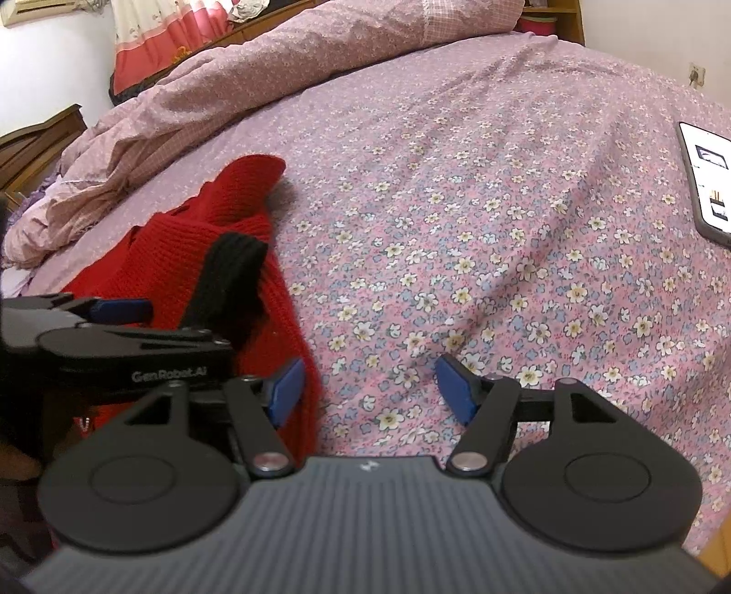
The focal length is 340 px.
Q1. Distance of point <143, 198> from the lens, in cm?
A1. About 55.1cm.

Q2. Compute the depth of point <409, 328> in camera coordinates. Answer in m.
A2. About 0.172m.

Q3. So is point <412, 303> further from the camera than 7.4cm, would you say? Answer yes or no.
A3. Yes.

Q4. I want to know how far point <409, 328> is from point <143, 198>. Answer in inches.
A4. About 25.0in.

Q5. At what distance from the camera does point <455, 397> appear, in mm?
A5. About 109mm.

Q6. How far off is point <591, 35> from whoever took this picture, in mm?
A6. About 1168mm.

